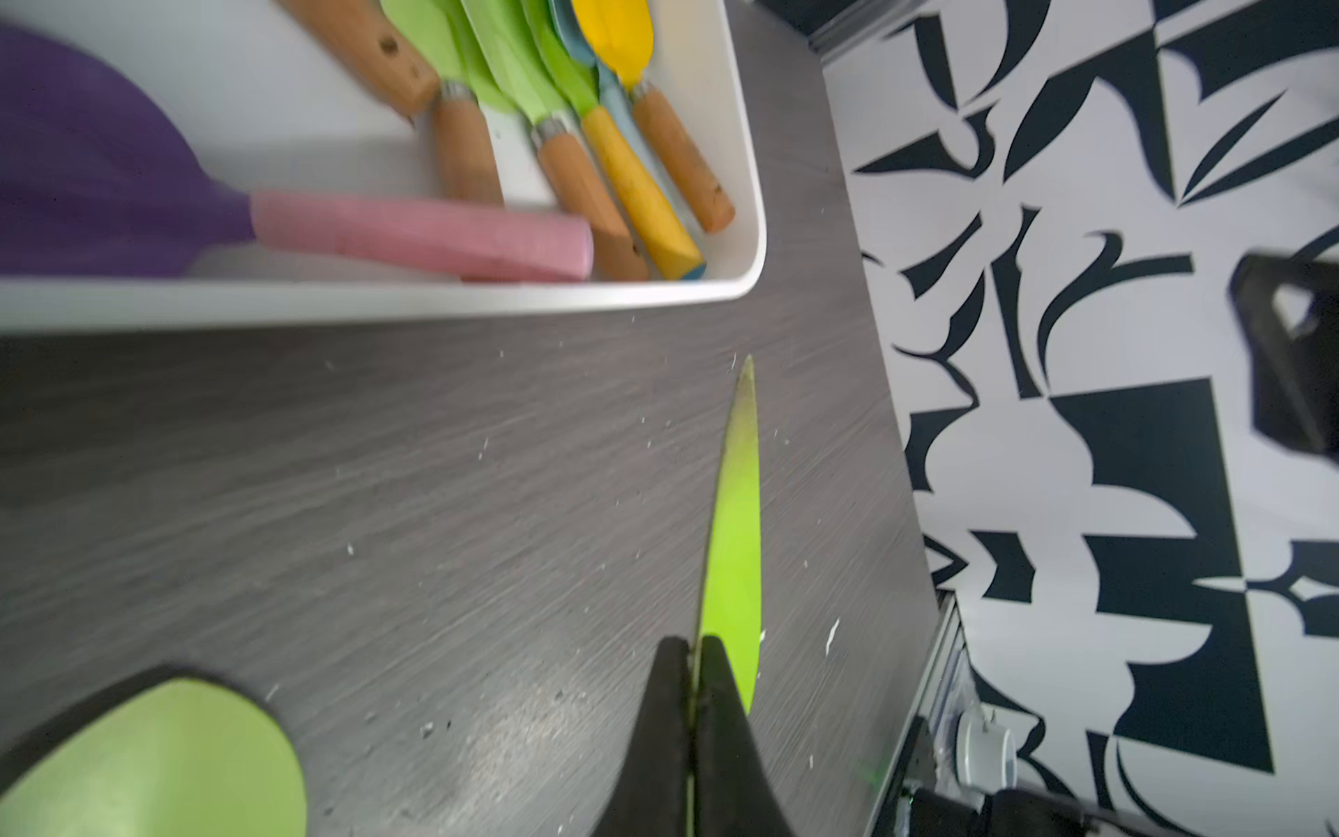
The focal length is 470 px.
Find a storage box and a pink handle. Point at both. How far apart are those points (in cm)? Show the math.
Storage box: pixel (276, 117), depth ≈ 15.7 cm
Pink handle: pixel (448, 236), depth ≈ 15.4 cm
Offset in the image plane ≈ 7.2 cm
Depth offset = 15.7 − 15.4 = 0.3 cm
Straight-line distance = √(offset in the image plane² + depth offset²) = √(7.2² + 0.3²) = 7.2 cm
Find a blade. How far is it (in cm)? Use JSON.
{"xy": [732, 588], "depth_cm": 10.1}
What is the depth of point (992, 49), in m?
0.533
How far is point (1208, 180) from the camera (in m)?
0.447
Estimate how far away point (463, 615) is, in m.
0.191
